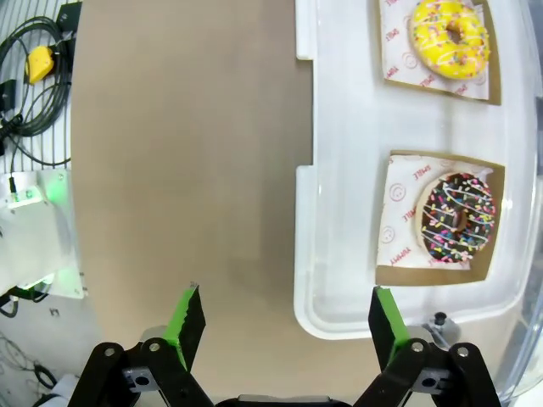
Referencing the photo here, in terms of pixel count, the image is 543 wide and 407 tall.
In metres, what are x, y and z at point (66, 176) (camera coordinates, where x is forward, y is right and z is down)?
(0.437, -0.356, -0.057)

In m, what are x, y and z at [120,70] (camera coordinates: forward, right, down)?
(0.278, -0.167, -0.150)

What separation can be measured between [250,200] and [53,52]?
44.9cm

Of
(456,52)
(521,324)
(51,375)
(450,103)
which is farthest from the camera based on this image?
(51,375)

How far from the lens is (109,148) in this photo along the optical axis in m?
0.294

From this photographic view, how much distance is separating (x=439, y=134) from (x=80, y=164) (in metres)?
0.393

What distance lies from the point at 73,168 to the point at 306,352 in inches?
13.67

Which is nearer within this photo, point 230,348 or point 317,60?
point 317,60

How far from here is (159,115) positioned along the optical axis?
288mm

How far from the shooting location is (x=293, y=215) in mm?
306

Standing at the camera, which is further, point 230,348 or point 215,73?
point 230,348

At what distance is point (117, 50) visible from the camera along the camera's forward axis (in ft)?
0.896

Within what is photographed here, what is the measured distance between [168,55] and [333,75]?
16.9cm

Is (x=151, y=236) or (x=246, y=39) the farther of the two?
(x=151, y=236)

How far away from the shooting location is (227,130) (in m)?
0.290

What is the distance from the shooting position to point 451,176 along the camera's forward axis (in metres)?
0.265

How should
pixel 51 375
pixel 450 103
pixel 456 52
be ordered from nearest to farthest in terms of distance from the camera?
pixel 456 52
pixel 450 103
pixel 51 375

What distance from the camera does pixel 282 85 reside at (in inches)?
11.07

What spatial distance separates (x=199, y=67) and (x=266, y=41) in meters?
0.071

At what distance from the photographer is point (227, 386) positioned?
1.152ft

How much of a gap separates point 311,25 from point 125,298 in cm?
35.8

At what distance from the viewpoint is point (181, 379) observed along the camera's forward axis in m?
0.080

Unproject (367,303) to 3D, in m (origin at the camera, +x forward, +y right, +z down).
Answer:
(0.320, 0.102, 0.104)
